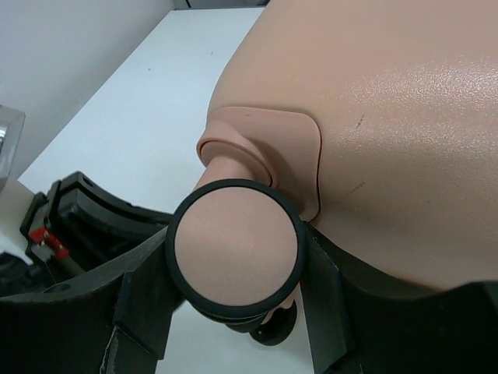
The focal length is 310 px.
the caster wheel near (270,334) long side (metres) = 0.05
the caster wheel near (270,334) range from camera (metres) = 0.28
